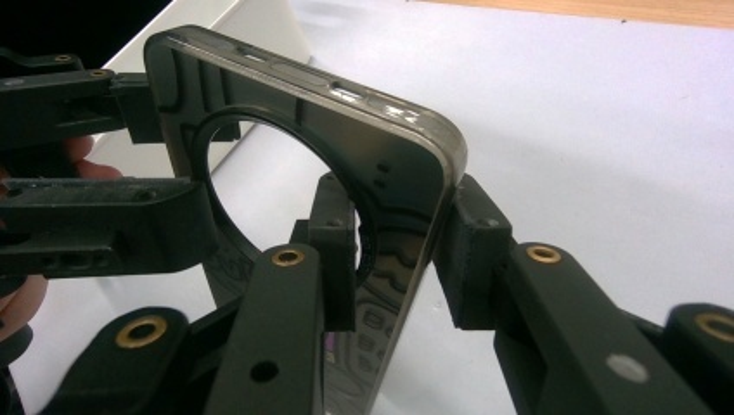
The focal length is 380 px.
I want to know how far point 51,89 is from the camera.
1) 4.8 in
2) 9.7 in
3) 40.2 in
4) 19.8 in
1)

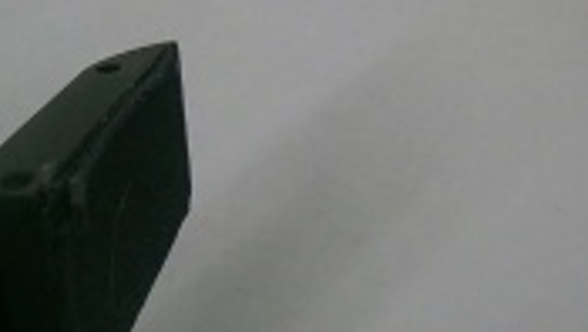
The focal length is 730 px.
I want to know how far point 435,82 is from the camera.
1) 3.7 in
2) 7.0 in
2)

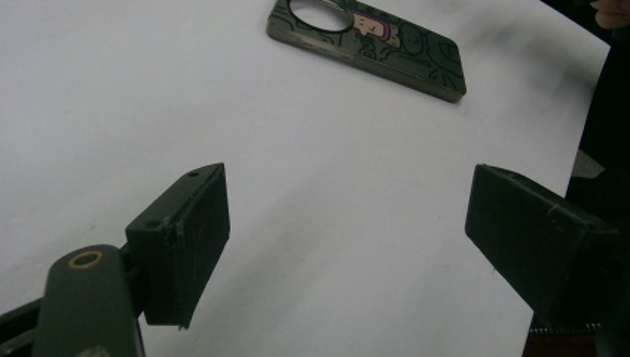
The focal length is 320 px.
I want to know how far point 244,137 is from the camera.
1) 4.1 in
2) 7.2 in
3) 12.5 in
2)

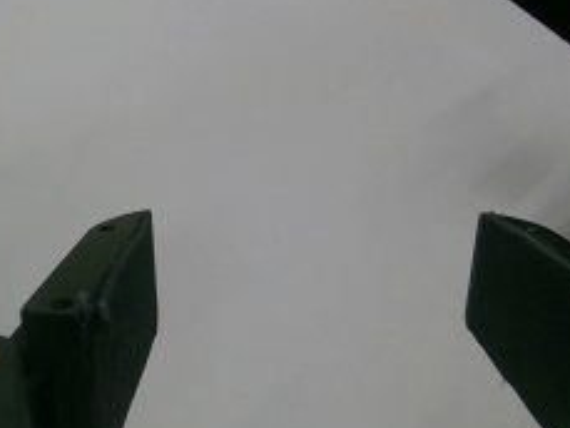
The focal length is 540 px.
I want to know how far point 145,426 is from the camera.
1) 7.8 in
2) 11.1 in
1)

